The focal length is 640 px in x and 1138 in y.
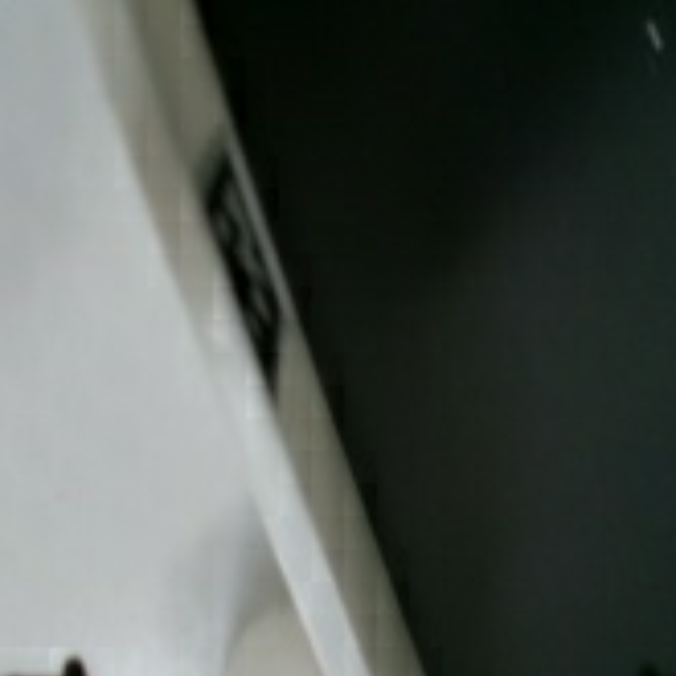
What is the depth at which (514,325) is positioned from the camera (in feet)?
0.408

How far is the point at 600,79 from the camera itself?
0.115 meters

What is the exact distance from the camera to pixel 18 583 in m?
0.133

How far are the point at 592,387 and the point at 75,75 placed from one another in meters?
0.101

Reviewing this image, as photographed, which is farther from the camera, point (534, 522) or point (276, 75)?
point (534, 522)

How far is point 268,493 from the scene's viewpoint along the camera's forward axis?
0.101 metres

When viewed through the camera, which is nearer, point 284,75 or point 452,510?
point 284,75

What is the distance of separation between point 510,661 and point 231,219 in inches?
3.28

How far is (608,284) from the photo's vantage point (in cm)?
12.3

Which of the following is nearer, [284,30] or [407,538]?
[284,30]

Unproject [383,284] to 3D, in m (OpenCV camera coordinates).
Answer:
(0.008, -0.006, 0.122)

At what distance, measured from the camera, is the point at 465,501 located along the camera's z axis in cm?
13.3

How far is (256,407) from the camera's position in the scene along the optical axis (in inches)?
3.89

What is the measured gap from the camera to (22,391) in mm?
124

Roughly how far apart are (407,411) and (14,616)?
0.086 meters

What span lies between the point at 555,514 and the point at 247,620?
0.065m

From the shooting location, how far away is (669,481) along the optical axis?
13.3 centimetres

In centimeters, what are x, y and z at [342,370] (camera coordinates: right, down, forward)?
(0.1, 0.4, 12.5)

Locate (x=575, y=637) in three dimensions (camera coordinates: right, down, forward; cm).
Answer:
(5.1, 3.6, 14.0)

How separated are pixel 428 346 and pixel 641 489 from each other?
0.156ft
